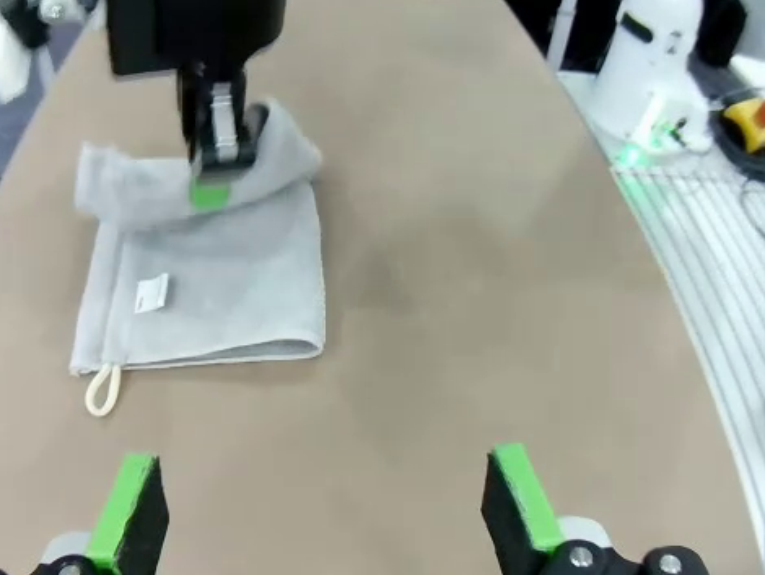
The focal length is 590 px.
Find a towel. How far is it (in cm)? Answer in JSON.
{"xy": [189, 285], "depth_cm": 43.2}
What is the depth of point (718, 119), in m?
0.797
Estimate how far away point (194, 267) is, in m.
0.442
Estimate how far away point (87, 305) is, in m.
0.420
